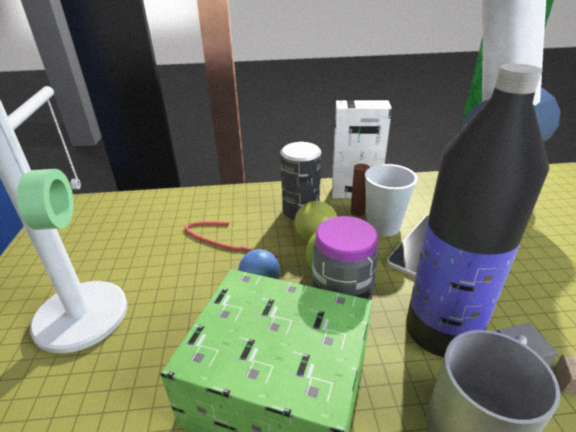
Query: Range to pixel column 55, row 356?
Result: 466 millimetres.
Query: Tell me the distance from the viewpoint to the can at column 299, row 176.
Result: Approximately 631 millimetres.
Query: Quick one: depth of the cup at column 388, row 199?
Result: Close to 596 millimetres.
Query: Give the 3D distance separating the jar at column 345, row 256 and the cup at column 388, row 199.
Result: Around 222 millimetres.
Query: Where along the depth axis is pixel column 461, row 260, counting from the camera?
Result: Close to 378 millimetres.
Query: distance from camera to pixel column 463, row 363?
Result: The depth is 393 millimetres.
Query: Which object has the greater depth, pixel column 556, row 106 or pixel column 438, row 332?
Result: Pixel column 556, row 106 is further away.
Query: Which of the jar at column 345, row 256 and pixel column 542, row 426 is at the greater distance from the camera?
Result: The jar at column 345, row 256 is the more distant one.
